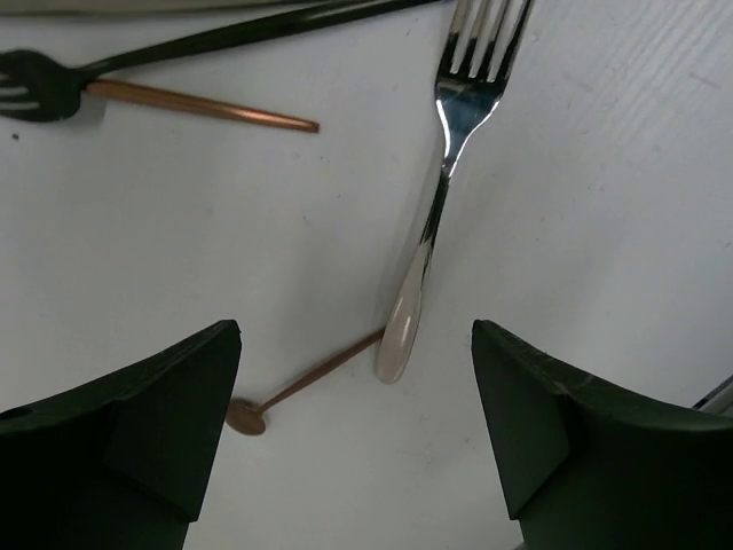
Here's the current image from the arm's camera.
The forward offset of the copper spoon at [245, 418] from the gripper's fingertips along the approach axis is 2.1 cm.
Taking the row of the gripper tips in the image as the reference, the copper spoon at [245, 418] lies below it.
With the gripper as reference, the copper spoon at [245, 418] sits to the left.
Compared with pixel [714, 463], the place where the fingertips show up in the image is higher.
